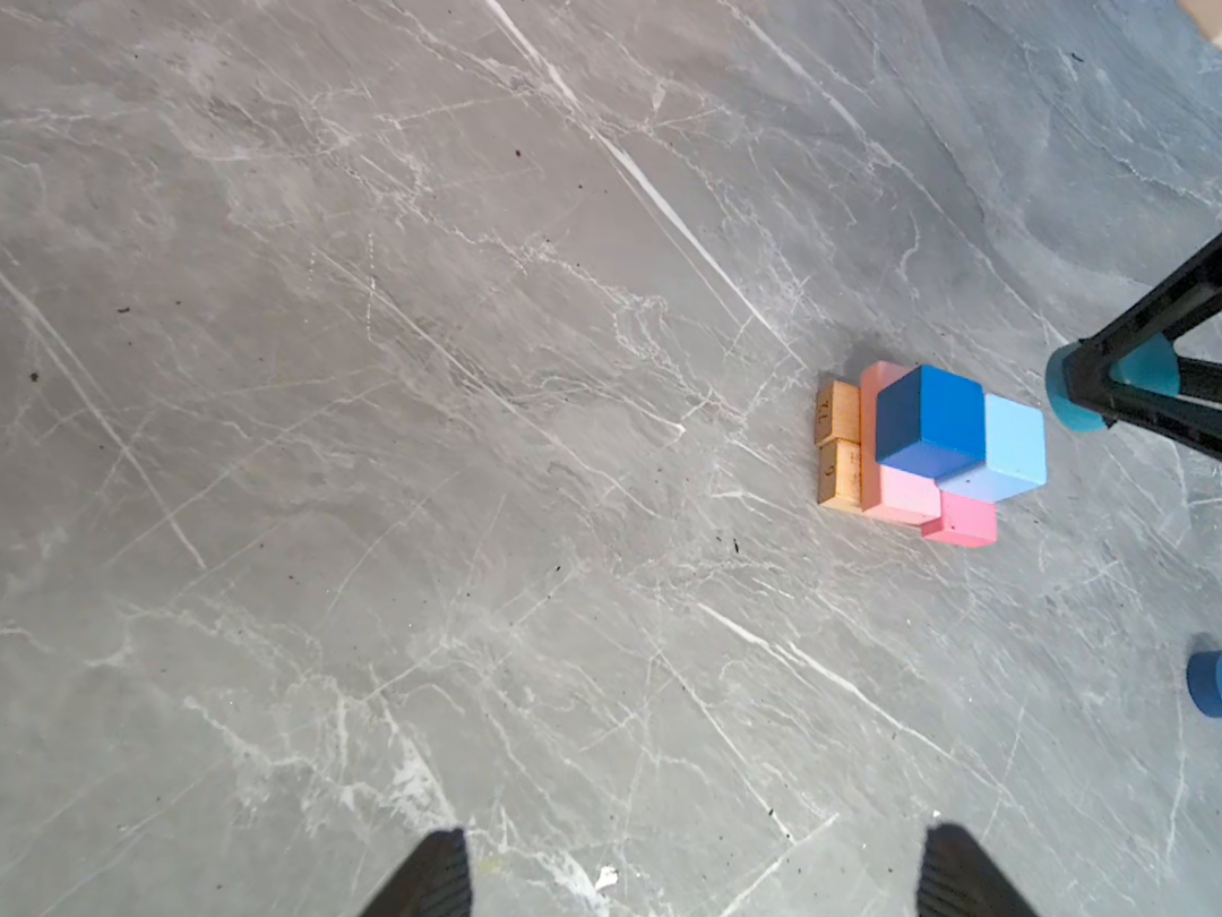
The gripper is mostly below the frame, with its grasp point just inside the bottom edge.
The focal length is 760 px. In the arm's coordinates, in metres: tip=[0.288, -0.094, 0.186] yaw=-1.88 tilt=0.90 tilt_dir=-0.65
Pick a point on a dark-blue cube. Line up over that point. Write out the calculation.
Dark-blue cube: pixel (932, 425)
Where the gripper would land: (481, 800)
Gap right in the image ≈ 0.144 m
Gap up in the image ≈ 0.118 m
Image right, in the arm's axes = (cos(yaw), sin(yaw)) = (cos(-1.88), sin(-1.88)) = (-0.304, -0.953)
Image up, in the arm's axes = (-sin(yaw), cos(yaw)) = (0.953, -0.304)
Move = gap right × image right + gap up × image up = 0.144 × (-0.304, -0.953) + 0.118 × (0.953, -0.304) = (0.069, -0.173) m
Goal = tip + move = (0.288, -0.094) + (0.069, -0.173) = (0.357, -0.267) m
Length of the move = √(0.069² + (-0.173)²) = 0.186 m
Lined up before the move (within 0.02 m)? 0.186 ≥ 0.02, so no
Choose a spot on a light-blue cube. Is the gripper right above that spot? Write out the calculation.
Light-blue cube: pixel (1015, 462)
Where the gripper would land: (481, 800)
Gap right in the image ≈ 0.182 m
Gap up in the image ≈ 0.110 m
Image right, in the arm's axes = (cos(yaw), sin(yaw)) = (cos(-1.88), sin(-1.88)) = (-0.304, -0.953)
Image up, in the arm's axes = (-sin(yaw), cos(yaw)) = (0.953, -0.304)
Move = gap right × image right + gap up × image up = 0.182 × (-0.304, -0.953) + 0.110 × (0.953, -0.304) = (0.050, -0.207) m
Goal = tip + move = (0.288, -0.094) + (0.050, -0.207) = (0.338, -0.301) m
Length of the move = √(0.050² + (-0.207)²) = 0.213 m
Lined up (within 0.02 m)? 0.213 ≥ 0.02, so no
